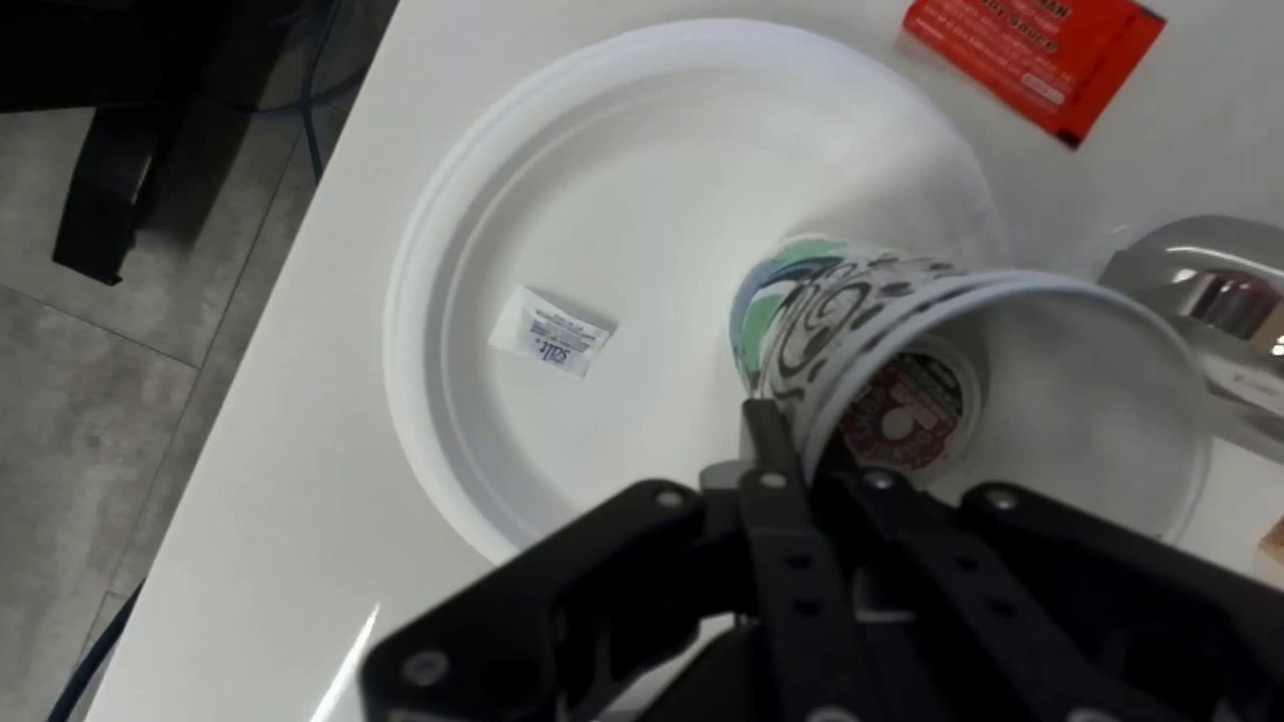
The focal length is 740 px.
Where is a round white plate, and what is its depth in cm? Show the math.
Position in the image: (710, 136)
Endpoints: (398, 433), (898, 77)
Span in the image = √((898 - 398)² + (433 - 77)²) = 614 px
True span ≈ 21.1 cm
Distance = focal length · true span / span in the image = 740 · 21.1 / 614 = 25.4 cm
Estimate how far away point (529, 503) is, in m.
0.29
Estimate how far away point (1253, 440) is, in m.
0.27
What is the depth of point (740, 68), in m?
0.23
